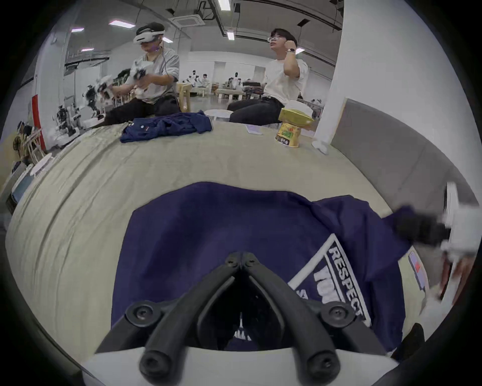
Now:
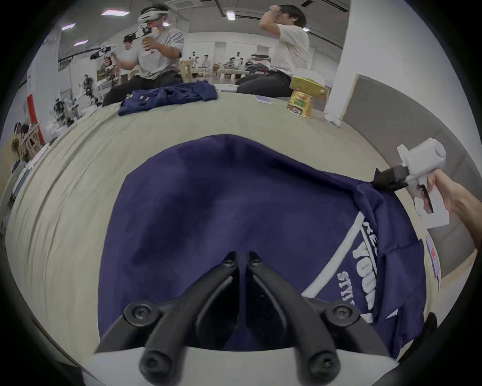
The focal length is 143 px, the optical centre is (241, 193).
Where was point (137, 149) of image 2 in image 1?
[141, 184]
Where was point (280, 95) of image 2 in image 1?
[272, 121]
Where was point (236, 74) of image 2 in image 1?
[233, 94]
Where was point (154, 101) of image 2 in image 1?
[154, 132]
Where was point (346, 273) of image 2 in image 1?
[304, 291]
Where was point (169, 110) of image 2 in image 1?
[167, 143]
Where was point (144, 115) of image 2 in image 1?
[145, 146]
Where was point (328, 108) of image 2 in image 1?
[318, 133]
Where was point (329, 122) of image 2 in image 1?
[316, 149]
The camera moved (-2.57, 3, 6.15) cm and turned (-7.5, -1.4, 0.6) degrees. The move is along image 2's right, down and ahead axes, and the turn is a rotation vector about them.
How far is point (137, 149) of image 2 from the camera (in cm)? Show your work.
Match in image 1: (141, 184)
Lens distortion: too large to triangulate
Estimated depth ≈ 22.6 cm
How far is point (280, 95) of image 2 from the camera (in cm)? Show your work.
Match in image 1: (272, 121)
Lens distortion: too large to triangulate
Estimated depth ≈ 85.9 cm
